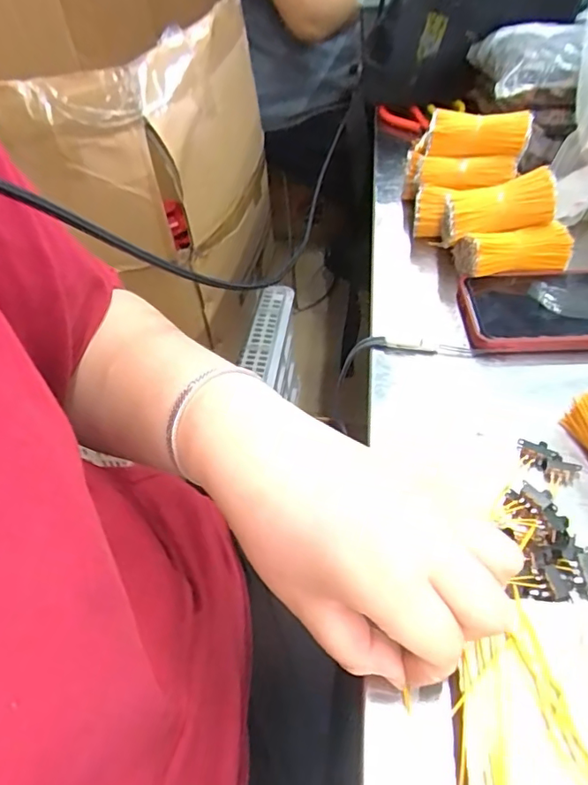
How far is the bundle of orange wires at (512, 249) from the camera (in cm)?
42.8
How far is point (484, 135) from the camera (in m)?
0.456
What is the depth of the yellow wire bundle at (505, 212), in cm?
42.8
